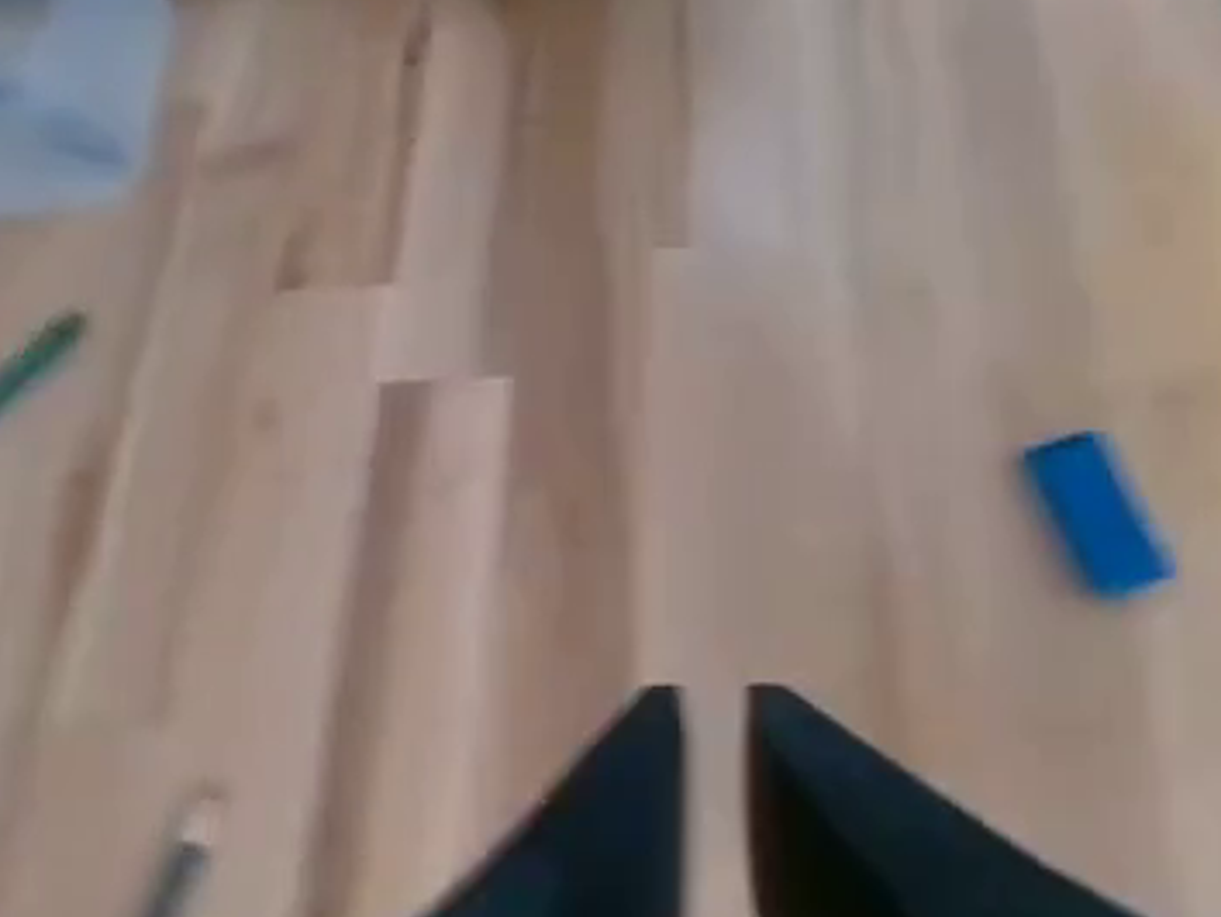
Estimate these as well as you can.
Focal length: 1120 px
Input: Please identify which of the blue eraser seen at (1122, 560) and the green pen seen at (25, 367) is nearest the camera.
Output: the blue eraser
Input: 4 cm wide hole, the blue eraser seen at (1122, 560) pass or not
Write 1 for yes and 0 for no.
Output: 1
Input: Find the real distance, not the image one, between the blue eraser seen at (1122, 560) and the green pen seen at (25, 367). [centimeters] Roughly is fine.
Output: 36 cm
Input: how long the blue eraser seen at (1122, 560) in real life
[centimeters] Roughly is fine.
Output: 5 cm
